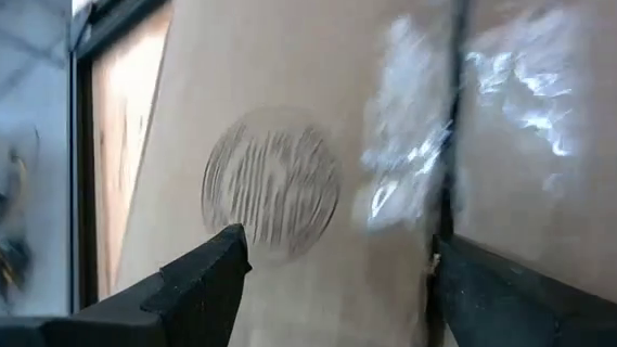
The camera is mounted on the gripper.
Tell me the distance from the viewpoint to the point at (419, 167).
~106 mm
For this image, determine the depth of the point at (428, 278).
~100 mm
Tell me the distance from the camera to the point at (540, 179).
~92 mm
